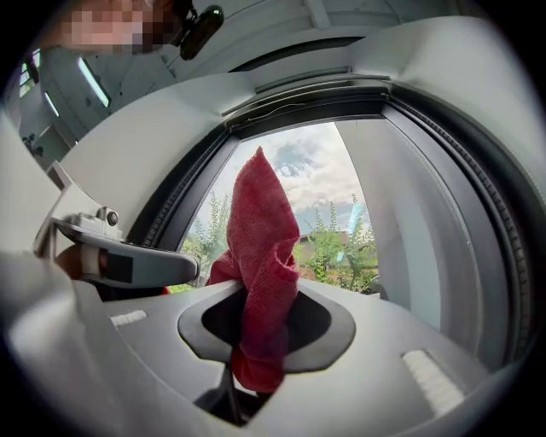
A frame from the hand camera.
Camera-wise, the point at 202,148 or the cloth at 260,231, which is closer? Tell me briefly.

The cloth at 260,231 is closer.

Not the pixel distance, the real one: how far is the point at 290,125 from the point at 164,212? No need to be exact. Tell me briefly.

My estimate is 56 cm.

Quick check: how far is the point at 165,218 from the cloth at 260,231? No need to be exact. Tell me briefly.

I get 33 cm.

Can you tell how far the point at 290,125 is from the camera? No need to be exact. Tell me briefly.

Maybe 48 cm.

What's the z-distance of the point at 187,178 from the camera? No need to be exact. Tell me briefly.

It's 34 cm away.

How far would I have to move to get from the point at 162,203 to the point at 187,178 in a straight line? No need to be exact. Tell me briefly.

approx 10 cm

